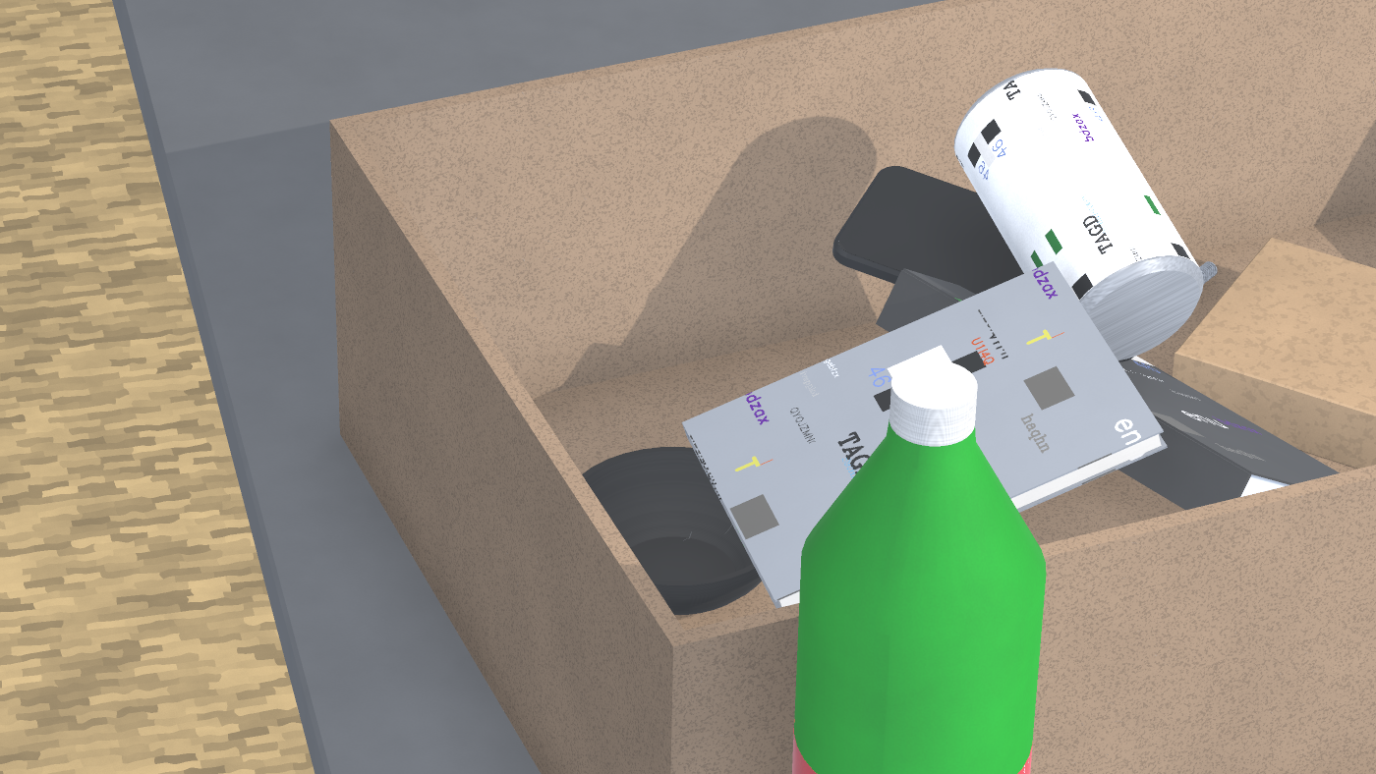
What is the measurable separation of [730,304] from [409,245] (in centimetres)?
25.6

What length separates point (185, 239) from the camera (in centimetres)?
217.2

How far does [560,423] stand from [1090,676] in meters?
0.390

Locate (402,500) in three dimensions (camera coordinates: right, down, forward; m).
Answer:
(-0.127, 0.050, 1.958)

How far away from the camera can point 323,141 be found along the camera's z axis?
224.6cm

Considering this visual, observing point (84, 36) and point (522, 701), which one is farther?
point (84, 36)

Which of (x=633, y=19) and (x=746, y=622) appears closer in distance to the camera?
(x=746, y=622)

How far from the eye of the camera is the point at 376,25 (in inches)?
92.27

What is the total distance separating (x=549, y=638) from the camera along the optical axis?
1.787 metres

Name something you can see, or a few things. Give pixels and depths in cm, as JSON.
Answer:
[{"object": "book", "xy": [840, 407], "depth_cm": 184.7}]

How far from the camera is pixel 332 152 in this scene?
1946 mm

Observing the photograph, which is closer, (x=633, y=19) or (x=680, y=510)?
(x=680, y=510)

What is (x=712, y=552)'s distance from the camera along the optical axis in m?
1.956

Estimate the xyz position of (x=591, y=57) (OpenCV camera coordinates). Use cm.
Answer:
(-5.1, -17.4, 232.0)

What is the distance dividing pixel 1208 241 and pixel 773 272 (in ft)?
0.779

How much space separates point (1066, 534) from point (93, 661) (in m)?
1.447

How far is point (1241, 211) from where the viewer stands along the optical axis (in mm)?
2169

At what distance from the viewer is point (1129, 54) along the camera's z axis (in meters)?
2.087
